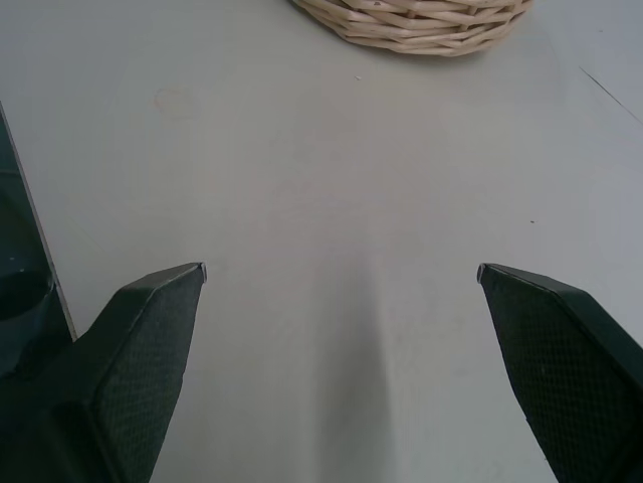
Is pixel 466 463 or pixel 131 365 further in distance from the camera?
pixel 466 463

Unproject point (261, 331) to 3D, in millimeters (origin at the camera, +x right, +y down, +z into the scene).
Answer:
(-18, 30, 131)

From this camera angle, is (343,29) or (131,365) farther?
(343,29)

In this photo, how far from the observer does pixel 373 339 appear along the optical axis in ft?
0.459

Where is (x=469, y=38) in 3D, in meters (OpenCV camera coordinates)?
(0.091, -0.119, 0.233)

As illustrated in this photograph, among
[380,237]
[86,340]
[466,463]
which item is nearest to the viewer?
[86,340]

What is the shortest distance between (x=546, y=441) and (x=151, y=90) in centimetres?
19.5

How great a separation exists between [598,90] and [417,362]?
27.1 cm

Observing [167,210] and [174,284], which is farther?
[167,210]

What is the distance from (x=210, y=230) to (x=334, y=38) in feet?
0.486

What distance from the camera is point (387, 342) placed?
0.140 meters

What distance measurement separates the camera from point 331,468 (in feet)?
0.375

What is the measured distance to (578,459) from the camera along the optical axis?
0.209ft

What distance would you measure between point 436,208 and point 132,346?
15.1 centimetres

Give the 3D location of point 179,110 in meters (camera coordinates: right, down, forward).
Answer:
(-0.063, -0.059, 0.181)

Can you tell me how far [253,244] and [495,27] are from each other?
204 mm

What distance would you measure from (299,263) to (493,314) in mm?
76

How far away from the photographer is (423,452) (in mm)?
122

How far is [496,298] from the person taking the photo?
92 millimetres

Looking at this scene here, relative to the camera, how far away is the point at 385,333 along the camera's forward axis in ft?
0.467

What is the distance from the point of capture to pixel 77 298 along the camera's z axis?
12.8 centimetres

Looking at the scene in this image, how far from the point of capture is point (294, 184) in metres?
0.173

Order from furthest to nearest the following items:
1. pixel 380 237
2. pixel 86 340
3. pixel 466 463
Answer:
pixel 380 237 > pixel 466 463 > pixel 86 340
